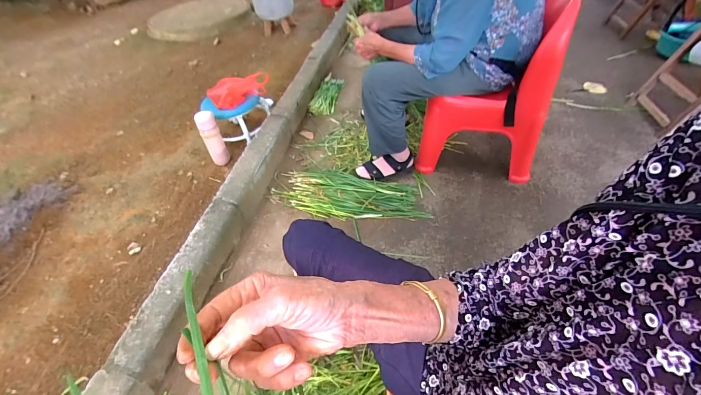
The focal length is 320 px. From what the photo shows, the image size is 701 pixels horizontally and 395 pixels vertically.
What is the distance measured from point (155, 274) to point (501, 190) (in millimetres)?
1234

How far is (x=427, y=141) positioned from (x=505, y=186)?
34.5cm

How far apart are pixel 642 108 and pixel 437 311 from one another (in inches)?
70.23

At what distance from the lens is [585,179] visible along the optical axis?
1181mm

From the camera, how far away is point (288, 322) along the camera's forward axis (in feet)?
0.673

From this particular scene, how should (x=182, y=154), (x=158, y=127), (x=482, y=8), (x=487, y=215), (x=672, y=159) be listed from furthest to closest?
1. (x=158, y=127)
2. (x=182, y=154)
3. (x=487, y=215)
4. (x=482, y=8)
5. (x=672, y=159)

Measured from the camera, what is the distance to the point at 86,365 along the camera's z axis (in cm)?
81.3

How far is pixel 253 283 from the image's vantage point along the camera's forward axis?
23.1cm

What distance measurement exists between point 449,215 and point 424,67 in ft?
1.644

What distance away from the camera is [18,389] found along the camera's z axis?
780 millimetres

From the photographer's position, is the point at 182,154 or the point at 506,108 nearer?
the point at 506,108

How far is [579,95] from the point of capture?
1.586 m

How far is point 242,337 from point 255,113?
171.6 cm

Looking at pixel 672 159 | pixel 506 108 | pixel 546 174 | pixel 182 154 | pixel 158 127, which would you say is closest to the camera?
pixel 672 159

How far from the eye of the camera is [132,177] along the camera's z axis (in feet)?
4.687

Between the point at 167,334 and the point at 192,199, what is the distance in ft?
2.005

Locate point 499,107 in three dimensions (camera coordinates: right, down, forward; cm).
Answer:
(48.7, -29.5, 103.7)

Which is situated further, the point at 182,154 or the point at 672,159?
the point at 182,154

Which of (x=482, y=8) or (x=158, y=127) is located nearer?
(x=482, y=8)

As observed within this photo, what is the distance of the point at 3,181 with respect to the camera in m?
1.508

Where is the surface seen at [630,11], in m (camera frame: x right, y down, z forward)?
(1.722, -1.143, 1.948)

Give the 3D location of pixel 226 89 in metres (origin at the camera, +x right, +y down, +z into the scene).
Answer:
(-0.552, -0.482, 1.416)

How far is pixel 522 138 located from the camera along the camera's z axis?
1061 mm
